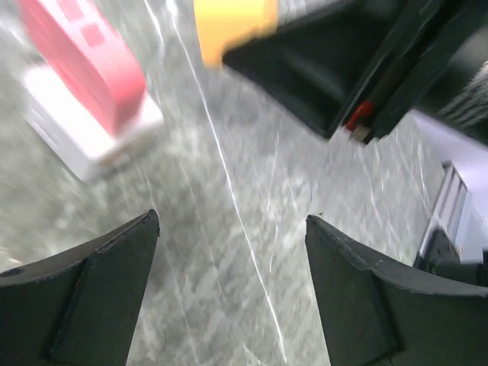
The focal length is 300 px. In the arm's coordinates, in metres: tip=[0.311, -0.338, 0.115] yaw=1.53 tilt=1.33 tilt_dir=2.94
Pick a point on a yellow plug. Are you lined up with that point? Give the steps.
Yellow plug: at (227, 23)
Going straight down, the gripper lands at: (163, 250)
Gap right in the image ≈ -0.018 m (measured parallel to the ground, though from here the point appears right of the landing spot)
Gap up in the image ≈ 0.107 m
Image right, in the arm's axes = (cos(yaw), sin(yaw)) = (cos(1.53), sin(1.53)) = (0.041, 0.999)
Image up, in the arm's axes = (-sin(yaw), cos(yaw)) = (-0.999, 0.041)
Move = gap right · image right + gap up · image up = -0.018 · (0.041, 0.999) + 0.107 · (-0.999, 0.041) = (-0.108, -0.014) m
Goal = tip + move = (0.311, -0.338) + (-0.108, -0.014) = (0.203, -0.352) m
Distance to move = √((-0.108)² + (-0.014)²) = 0.109 m
Lined up (within 0.02 m)? 0.109 ≥ 0.02, so no
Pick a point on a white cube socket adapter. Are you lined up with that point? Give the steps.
White cube socket adapter: at (90, 152)
Going straight down, the gripper lands at: (163, 250)
Gap right in the image ≈ -0.066 m
Gap up in the image ≈ 0.038 m
Image right, in the arm's axes = (cos(yaw), sin(yaw)) = (cos(1.53), sin(1.53)) = (0.041, 0.999)
Image up, in the arm's axes = (-sin(yaw), cos(yaw)) = (-0.999, 0.041)
Move = gap right · image right + gap up · image up = -0.066 · (0.041, 0.999) + 0.038 · (-0.999, 0.041) = (-0.041, -0.064) m
Goal = tip + move = (0.311, -0.338) + (-0.041, -0.064) = (0.270, -0.402) m
Distance to move = √((-0.041)² + (-0.064)²) = 0.076 m
Lined up (within 0.02 m)? 0.076 ≥ 0.02, so no
